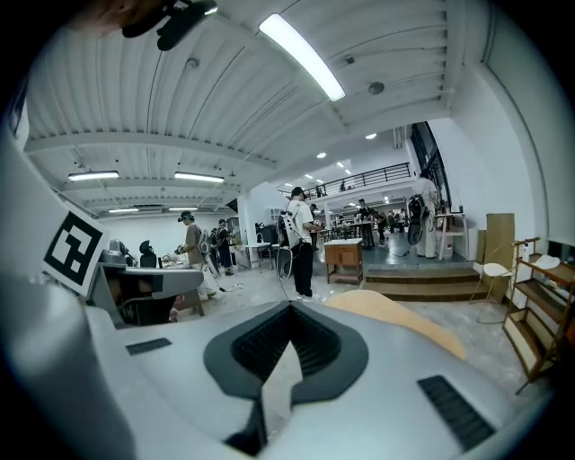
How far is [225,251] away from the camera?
151.58 inches

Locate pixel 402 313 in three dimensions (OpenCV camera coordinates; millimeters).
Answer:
(728, 519, 647)

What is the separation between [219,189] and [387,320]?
4.688m

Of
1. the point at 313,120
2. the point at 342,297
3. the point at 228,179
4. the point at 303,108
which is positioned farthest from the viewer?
the point at 228,179

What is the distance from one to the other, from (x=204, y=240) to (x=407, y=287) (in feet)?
10.407

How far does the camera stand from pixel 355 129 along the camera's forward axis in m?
1.957

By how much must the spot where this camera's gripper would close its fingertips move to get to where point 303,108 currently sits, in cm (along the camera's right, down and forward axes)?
(19.9, -189.2, 147.0)

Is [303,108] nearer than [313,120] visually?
Yes

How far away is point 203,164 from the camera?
8.668ft

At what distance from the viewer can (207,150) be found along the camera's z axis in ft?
6.457

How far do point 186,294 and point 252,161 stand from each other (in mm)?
2747

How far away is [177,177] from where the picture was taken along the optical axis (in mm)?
2234

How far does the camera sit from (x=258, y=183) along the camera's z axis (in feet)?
12.492

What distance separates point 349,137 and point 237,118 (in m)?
1.916

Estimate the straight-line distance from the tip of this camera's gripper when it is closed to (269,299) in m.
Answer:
2.221

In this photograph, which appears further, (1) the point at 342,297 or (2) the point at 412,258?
(2) the point at 412,258

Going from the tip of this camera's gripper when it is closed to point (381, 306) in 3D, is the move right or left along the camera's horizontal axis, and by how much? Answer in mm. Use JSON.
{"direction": "right", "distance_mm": 653}

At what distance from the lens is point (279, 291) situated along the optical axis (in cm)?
231.6

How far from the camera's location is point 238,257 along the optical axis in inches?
165.86

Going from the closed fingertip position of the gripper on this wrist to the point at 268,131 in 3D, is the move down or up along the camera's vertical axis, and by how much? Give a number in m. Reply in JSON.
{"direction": "up", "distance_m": 1.833}

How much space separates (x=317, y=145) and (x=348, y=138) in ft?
2.043

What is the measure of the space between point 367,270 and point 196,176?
3.930 m

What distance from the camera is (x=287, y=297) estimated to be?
80.42 inches

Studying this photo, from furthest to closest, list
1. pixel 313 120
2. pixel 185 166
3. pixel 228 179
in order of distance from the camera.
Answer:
1. pixel 228 179
2. pixel 185 166
3. pixel 313 120

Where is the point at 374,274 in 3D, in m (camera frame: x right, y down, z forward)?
(1.364, 0.676, 1.948)

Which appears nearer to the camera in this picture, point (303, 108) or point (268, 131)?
point (303, 108)

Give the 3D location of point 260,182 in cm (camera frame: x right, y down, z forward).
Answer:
(-85.3, -146.6, 378.1)
